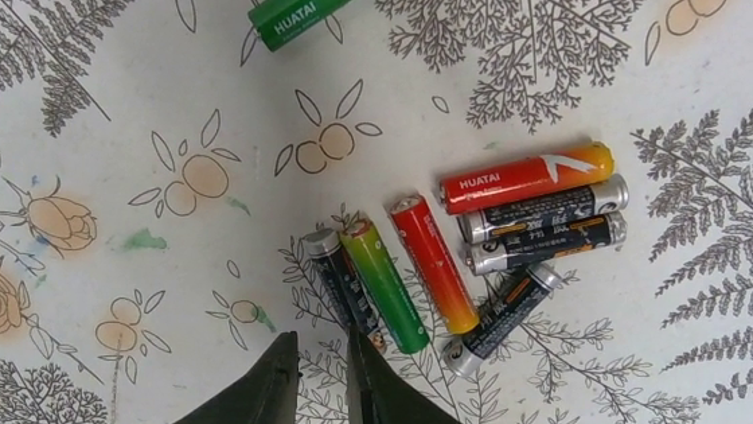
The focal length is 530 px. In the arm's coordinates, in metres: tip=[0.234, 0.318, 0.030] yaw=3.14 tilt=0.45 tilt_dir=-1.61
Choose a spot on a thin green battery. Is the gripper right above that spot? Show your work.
Thin green battery: pixel (367, 249)
Where the gripper would land: (322, 316)
Error right in the image ≈ 0.012 m
Error up in the image ≈ 0.026 m
Image right, in the arm's axes = (cos(yaw), sin(yaw)) = (cos(3.14), sin(3.14)) = (-1.000, 0.002)
Image up, in the arm's axes = (-sin(yaw), cos(yaw)) = (-0.002, -1.000)
Move = error right * image right + error up * image up = 0.012 * (-1.000, 0.002) + 0.026 * (-0.002, -1.000) = (-0.012, -0.026) m
Target = tip + move = (0.234, 0.318) + (-0.012, -0.026) = (0.222, 0.292) m
Distance to move = sqrt((-0.012)^2 + (-0.026)^2) = 0.029 m
Lined up (within 0.02 m)? 0.029 >= 0.02, so no
